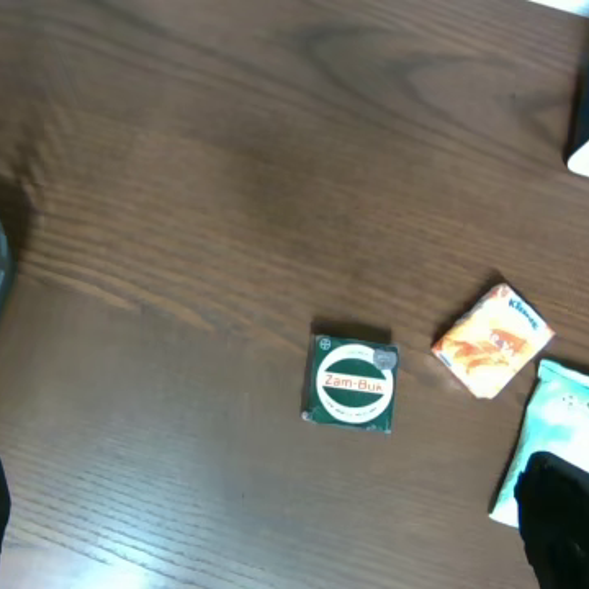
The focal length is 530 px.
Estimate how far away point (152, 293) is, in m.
0.411
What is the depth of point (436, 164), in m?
0.441
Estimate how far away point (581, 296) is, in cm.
43.2
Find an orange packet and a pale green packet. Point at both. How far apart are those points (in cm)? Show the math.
Orange packet: pixel (499, 336), depth ~ 39.3 cm
Pale green packet: pixel (583, 411), depth ~ 39.0 cm
Difference across the image ~ 8.2 cm
Depth difference = 39.3 - 39.0 = 0.3 cm
Straight-line distance = sqrt(difference across the image**2 + depth difference**2) = sqrt(8.2**2 + 0.3**2) = 8.2 cm
